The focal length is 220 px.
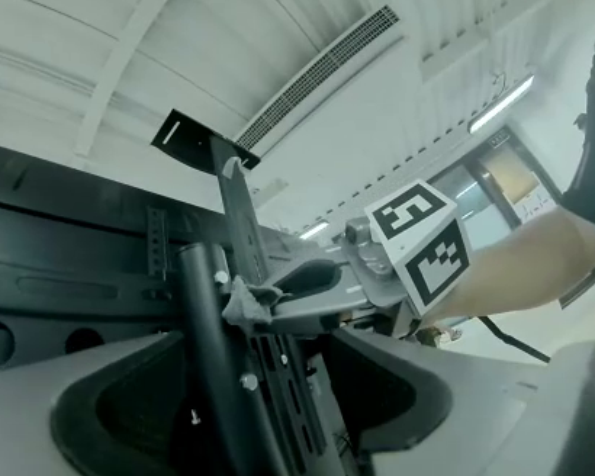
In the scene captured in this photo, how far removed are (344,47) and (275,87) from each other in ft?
1.919

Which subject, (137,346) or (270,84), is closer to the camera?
(137,346)

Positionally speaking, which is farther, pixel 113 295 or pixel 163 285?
pixel 163 285

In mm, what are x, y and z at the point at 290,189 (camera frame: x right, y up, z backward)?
(-65, 539, -2403)

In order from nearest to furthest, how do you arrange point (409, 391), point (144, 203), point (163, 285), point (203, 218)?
point (409, 391)
point (163, 285)
point (144, 203)
point (203, 218)

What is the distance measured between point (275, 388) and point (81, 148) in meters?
1.757

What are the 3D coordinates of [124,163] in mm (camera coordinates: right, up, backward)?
(-1395, 611, -1390)

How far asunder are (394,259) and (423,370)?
103 mm

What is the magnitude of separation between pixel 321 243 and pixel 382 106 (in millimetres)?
2927

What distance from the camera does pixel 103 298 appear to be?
13.6 centimetres

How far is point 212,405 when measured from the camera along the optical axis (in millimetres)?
142

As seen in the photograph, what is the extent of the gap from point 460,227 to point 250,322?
17.9cm

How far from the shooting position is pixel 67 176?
0.217 metres

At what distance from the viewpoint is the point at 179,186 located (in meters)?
1.887

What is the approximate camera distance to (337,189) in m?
3.220

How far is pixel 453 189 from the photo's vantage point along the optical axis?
10.750 feet

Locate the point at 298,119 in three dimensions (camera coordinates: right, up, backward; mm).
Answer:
(25, 835, -1443)

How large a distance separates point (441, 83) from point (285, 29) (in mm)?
1908

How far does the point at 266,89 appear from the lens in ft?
4.625

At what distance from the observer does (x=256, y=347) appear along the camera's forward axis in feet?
0.804

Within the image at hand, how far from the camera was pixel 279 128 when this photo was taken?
1.434 metres

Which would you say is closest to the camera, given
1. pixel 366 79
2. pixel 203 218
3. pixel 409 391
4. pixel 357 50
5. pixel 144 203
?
pixel 409 391

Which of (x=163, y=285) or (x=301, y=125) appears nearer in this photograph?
(x=163, y=285)
